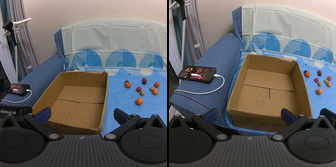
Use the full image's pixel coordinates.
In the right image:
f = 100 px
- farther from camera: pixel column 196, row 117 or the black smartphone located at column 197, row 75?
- The black smartphone located at column 197, row 75.
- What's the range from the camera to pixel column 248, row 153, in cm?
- It's about 4.3 centimeters away.
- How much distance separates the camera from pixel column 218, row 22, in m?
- Pixel column 218, row 22 sits about 0.793 meters away.
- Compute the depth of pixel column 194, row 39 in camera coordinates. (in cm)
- About 67.0 centimeters from the camera.
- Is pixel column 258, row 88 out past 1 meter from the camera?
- Nope
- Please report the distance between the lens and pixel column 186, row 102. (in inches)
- Roughly 9.7 inches.
